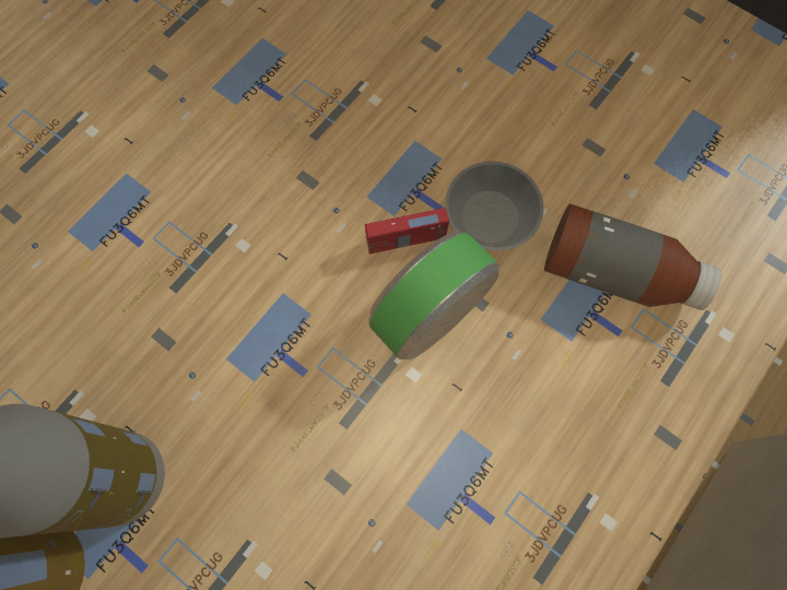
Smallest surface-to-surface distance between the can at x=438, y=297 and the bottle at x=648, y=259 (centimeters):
3.8 centimetres
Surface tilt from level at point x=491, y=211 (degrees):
0 deg
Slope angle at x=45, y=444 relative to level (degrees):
66 deg
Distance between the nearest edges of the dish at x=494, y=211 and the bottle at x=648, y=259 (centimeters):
1.3 centimetres
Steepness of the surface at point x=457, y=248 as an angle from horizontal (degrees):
29 deg
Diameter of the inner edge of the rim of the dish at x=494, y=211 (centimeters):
6.3 centimetres
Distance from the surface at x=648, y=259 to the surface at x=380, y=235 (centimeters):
17.1 centimetres
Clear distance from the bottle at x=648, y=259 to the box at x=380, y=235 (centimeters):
7.1 centimetres
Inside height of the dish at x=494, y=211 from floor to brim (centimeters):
1.9 centimetres
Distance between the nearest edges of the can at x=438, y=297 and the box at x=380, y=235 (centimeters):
2.0 centimetres
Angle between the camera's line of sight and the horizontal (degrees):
72 deg
